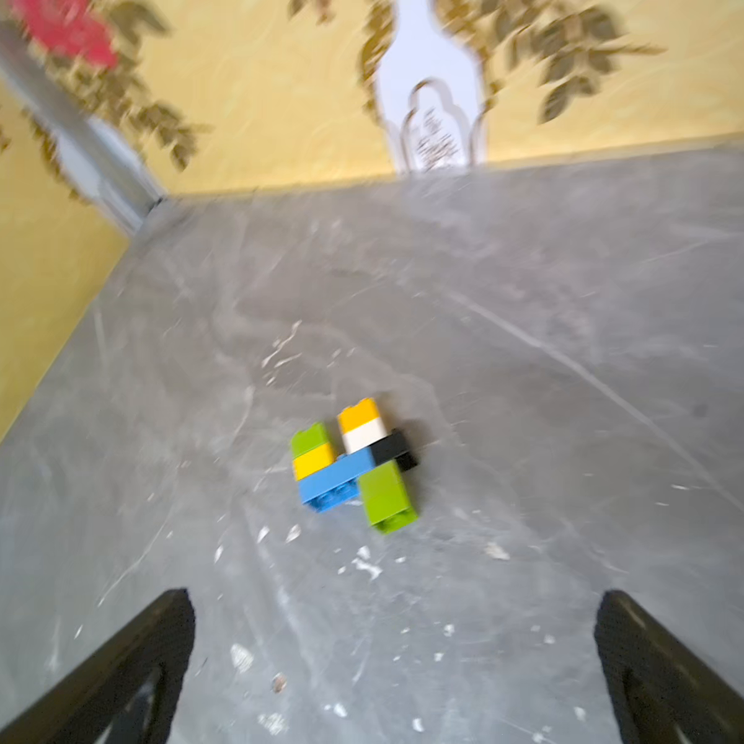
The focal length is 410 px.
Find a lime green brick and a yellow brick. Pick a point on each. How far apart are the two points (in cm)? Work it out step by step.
Lime green brick: at (381, 484), depth: about 31.3 cm
Yellow brick: at (319, 456), depth: about 34.3 cm
Difference in the image plane: about 5.4 cm
Depth difference = 34.3 - 31.3 = 3.0 cm
Straight-line distance = sqrt(difference in the image plane^2 + depth difference^2) = sqrt(5.4^2 + 3.0^2) = 6.2 cm
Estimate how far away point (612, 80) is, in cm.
43.8
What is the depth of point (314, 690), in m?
0.292
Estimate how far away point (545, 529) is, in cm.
30.0
